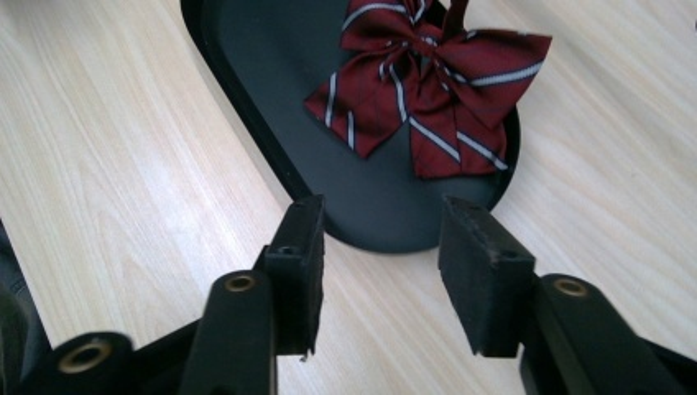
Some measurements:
Input: Find the real distance, not the image one, between the spot at pixel <257, 287> and the black tray at <247, 50>. Measure in mm.
Output: 258 millimeters
Input: For this image, determine the depth of the spot at pixel <337, 339>. Measure in mm.
Output: 226 millimeters
Input: What's the straight distance from the spot at pixel <689, 285> over to the spot at pixel <337, 339>? Measure in mm.
Output: 218 millimeters
Input: depth check: the black tray at <247, 50> beyond the spot at pixel <687, 275>? Yes or no?
Output: yes
Input: Compute the depth of the spot at pixel <316, 170> in camera coordinates. Measure in mm.
Output: 252 millimeters
